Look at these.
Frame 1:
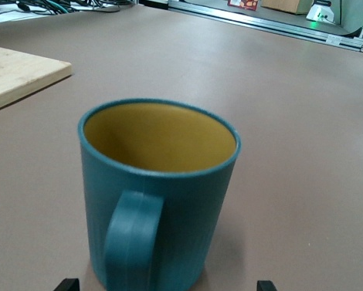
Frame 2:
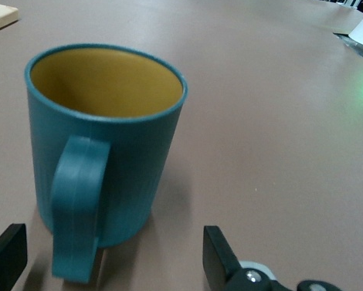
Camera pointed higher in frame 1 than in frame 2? Yes.
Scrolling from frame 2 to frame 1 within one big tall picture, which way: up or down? Up.
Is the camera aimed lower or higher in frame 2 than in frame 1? Lower.
